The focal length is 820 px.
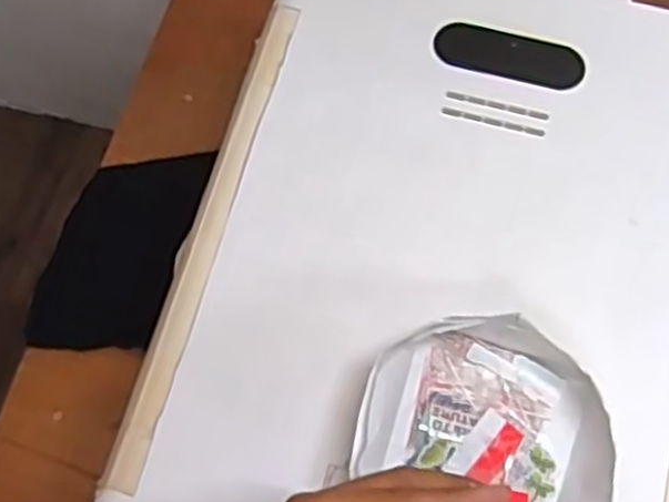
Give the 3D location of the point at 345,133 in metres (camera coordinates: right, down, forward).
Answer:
(0.009, -0.093, 0.647)

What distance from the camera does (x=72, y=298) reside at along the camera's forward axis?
763mm

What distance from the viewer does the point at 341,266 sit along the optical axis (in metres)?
0.619

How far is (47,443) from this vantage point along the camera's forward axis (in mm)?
721

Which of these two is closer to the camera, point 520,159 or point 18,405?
point 520,159

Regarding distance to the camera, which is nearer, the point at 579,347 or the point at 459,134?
the point at 579,347

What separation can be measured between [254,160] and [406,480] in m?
0.326

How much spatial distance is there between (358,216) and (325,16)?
178 mm

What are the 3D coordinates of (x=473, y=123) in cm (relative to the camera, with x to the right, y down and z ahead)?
(11.1, -10.1, 64.9)

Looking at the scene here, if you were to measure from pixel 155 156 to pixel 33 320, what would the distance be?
0.207m

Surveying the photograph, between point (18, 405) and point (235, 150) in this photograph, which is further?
point (18, 405)

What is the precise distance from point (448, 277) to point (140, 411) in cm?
24.2

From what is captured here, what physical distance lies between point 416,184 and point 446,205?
0.029m

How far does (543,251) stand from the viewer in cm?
61.0

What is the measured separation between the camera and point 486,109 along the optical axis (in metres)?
0.653

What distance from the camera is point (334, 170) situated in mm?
640

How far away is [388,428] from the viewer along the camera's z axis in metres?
0.542

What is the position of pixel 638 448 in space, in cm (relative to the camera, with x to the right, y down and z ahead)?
(21.1, 13.7, 55.9)

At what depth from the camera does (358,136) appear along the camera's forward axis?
0.647 m

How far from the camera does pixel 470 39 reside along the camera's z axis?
0.674 m

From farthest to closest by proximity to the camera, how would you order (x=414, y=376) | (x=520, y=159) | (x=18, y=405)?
1. (x=18, y=405)
2. (x=520, y=159)
3. (x=414, y=376)

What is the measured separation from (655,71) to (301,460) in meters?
0.410

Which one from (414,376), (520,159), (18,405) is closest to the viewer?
(414,376)
